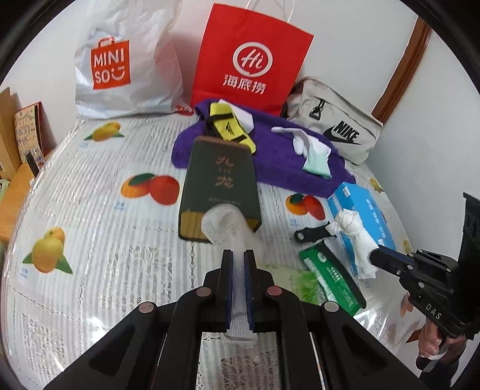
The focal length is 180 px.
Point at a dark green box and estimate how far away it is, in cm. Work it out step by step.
Pixel: (220, 183)
Edge pixels: (183, 186), (258, 196)
Size in the image = √((258 - 183)² + (196 - 186)²) = 76 px
Real size ≈ 7.7 cm
Distance = focal length · real size / size in the image = 180 · 7.7 / 76 = 18.2 cm
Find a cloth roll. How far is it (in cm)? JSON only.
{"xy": [356, 240], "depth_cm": 16.6}
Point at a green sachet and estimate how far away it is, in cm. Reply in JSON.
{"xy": [330, 272], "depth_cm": 22.4}
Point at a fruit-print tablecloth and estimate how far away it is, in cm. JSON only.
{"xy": [89, 225], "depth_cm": 17.1}
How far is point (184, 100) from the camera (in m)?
0.378
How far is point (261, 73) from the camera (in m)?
0.326
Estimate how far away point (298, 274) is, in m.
0.187
